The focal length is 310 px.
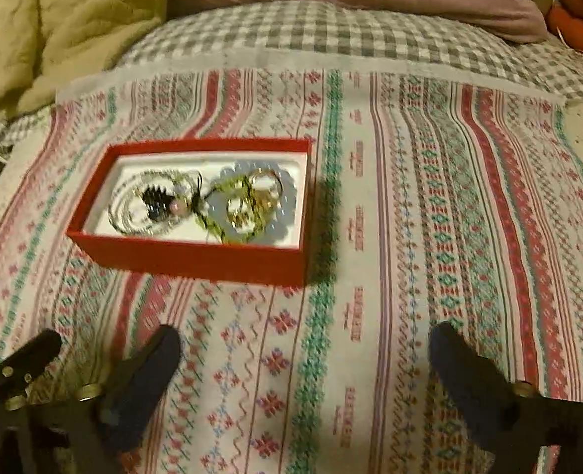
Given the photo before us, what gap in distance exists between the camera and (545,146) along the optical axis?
259 millimetres

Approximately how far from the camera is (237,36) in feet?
1.171

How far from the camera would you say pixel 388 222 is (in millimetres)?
234

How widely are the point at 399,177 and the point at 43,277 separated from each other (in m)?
0.353

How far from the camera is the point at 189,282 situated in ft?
0.728

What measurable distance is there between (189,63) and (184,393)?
0.373m

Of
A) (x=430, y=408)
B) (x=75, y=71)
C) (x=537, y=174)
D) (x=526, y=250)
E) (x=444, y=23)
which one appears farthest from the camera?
(x=444, y=23)

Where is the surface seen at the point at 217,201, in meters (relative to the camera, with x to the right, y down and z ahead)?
(-0.053, -0.025, 0.213)

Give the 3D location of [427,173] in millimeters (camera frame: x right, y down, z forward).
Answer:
(122, -58, 254)

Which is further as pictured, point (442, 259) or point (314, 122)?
point (314, 122)

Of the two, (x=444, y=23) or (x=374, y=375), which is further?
(x=444, y=23)

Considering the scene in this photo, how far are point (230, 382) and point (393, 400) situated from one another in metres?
0.106

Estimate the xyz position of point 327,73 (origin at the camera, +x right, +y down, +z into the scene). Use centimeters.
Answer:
(3.9, -18.8, 31.6)

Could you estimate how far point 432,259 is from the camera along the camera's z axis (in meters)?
0.213

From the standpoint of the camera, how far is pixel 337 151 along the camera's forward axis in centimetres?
27.5

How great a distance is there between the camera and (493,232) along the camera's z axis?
21.8 cm

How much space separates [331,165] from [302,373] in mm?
178

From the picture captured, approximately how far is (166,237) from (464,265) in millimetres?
222

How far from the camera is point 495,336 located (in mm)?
175

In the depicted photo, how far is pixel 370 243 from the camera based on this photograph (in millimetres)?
227

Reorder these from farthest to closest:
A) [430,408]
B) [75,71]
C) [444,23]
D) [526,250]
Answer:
[444,23], [75,71], [526,250], [430,408]

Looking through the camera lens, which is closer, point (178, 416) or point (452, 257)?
point (178, 416)

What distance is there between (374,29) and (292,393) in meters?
0.448
